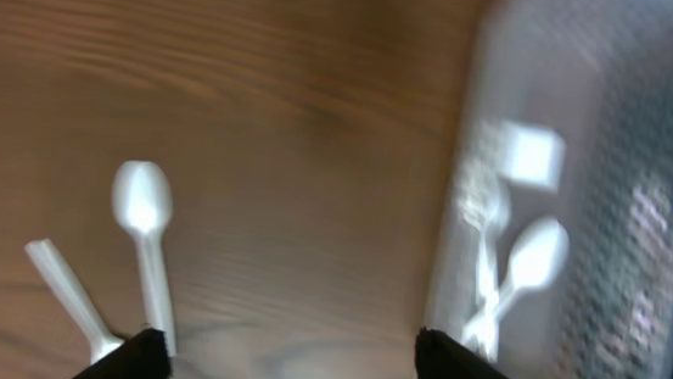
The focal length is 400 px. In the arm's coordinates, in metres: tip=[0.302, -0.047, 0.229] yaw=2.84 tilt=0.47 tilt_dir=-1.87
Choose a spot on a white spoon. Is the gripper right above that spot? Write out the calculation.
White spoon: at (537, 257)
Spot straight below the gripper: (286, 255)
Offset right in the picture ≈ 0.212 m
Offset up in the picture ≈ 0.001 m
Picture right, in the arm's axes = (cos(yaw), sin(yaw)) = (cos(2.84), sin(2.84)) = (-0.955, 0.297)
Picture up, in the arm's axes = (-sin(yaw), cos(yaw)) = (-0.297, -0.955)
Move = offset right × picture right + offset up × picture up = 0.212 × (-0.955, 0.297) + 0.001 × (-0.297, -0.955) = (-0.203, 0.062) m
Goal = tip + move = (0.302, -0.047) + (-0.203, 0.062) = (0.099, 0.015) m
Distance to move = √((-0.203)² + 0.062²) = 0.212 m
Lined up (within 0.02 m)? 0.212 ≥ 0.02, so no
